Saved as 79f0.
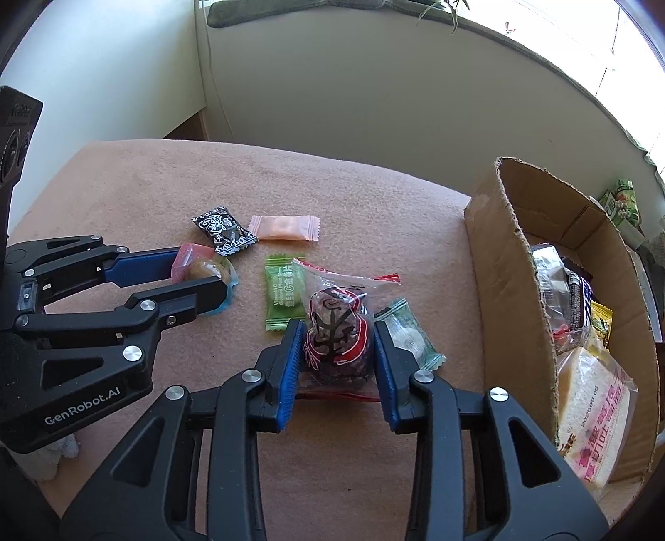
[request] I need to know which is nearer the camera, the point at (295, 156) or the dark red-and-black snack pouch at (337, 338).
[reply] the dark red-and-black snack pouch at (337, 338)
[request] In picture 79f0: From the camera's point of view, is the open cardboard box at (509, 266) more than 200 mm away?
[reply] no
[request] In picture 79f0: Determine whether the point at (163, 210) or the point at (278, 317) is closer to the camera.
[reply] the point at (278, 317)
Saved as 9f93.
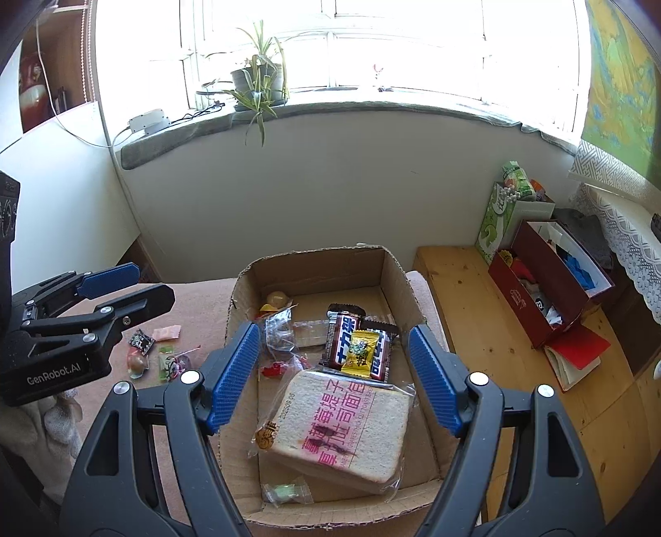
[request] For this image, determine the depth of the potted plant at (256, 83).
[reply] 382 mm
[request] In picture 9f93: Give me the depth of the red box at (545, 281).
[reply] 483 mm
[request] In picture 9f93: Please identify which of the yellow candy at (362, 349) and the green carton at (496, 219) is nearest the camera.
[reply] the yellow candy
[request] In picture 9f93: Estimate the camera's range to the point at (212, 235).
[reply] 731 mm
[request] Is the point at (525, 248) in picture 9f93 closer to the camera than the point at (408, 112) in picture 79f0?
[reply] no
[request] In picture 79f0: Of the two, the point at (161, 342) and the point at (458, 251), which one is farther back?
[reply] the point at (458, 251)
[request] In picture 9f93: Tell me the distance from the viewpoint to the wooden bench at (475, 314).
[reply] 570 mm
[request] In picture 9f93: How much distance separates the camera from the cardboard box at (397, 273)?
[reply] 263 mm
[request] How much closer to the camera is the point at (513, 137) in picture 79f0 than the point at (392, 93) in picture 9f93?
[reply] 581 mm
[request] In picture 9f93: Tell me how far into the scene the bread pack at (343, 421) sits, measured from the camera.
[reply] 164 mm
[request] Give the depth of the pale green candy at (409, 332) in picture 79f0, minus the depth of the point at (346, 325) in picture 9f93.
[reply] -120 mm
